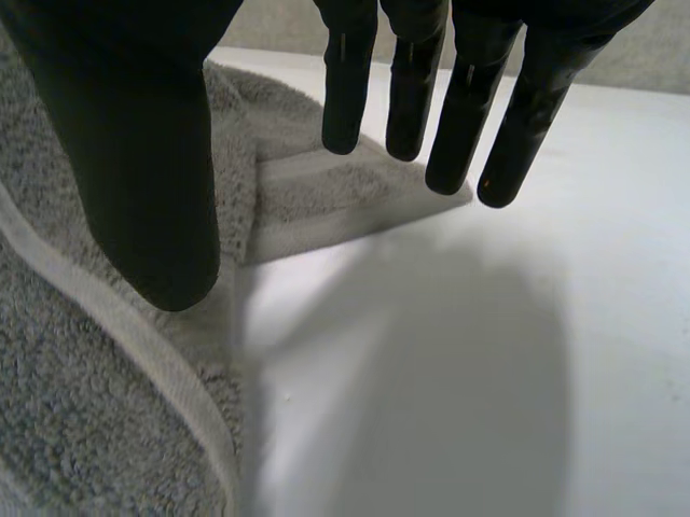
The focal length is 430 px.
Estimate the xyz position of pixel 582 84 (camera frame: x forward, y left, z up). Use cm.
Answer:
(55.9, -32.1, 22.7)

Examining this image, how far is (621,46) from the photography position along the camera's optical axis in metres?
0.534

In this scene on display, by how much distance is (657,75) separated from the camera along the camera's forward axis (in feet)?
1.743

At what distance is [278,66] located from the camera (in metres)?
0.690

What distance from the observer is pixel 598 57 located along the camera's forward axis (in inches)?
21.68

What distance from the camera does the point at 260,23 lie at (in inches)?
29.93

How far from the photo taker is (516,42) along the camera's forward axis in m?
0.586

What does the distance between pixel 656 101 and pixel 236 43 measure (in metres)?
0.684

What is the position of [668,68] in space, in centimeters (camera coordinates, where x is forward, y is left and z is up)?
(52.2, -40.7, 23.2)

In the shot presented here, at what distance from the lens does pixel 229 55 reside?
0.751 meters

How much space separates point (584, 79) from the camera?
0.567 m
